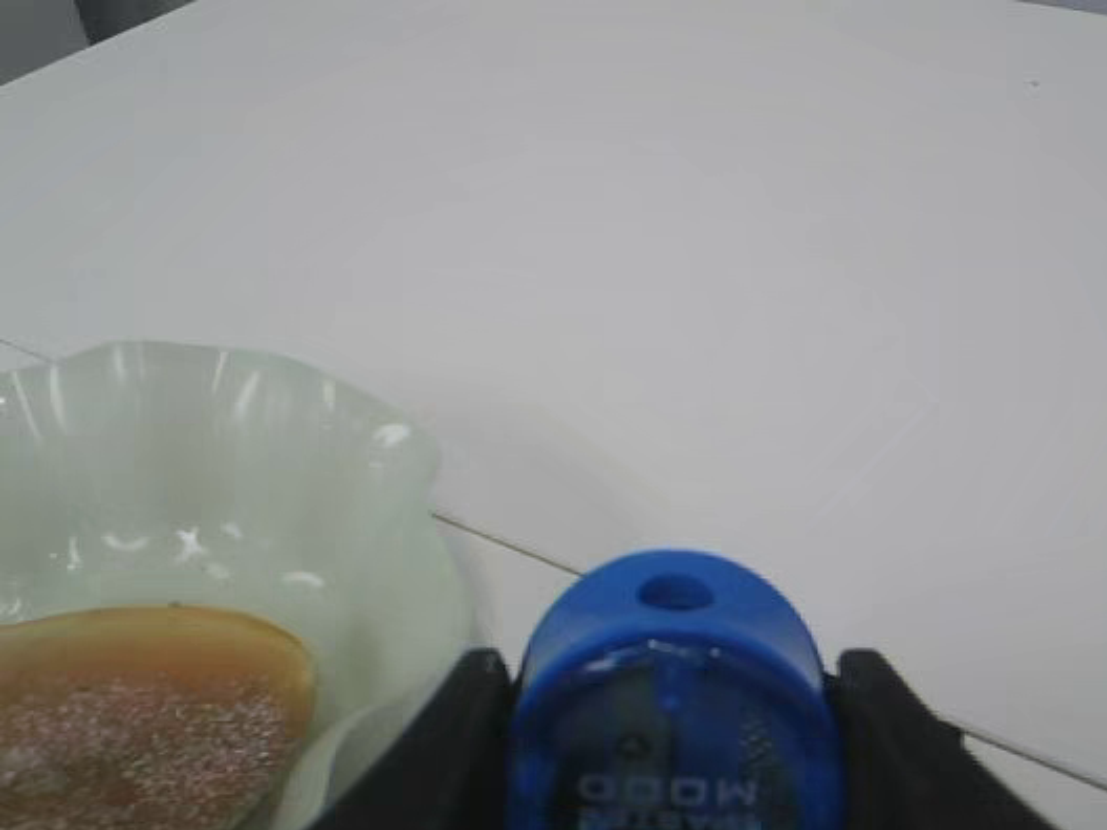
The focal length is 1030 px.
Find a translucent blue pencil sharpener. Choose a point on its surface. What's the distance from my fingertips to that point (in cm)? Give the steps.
Where the fingertips would meet: pixel (664, 679), depth ≈ 12.1 cm
Translucent blue pencil sharpener: pixel (678, 766), depth ≈ 10.1 cm
Forward = object depth - fingertip depth = 10.1 - 12.1 = -2.0 cm
Right of the fingertips ≈ 0.2 cm
Down from the fingertips ≈ 0.4 cm
Straight-line distance = √(forward² + right² + down²) = √((-2.0)² + 0.2² + 0.4²) = 2.0 cm
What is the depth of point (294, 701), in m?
0.260
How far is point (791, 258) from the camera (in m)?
0.479
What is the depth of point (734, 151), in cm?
56.1
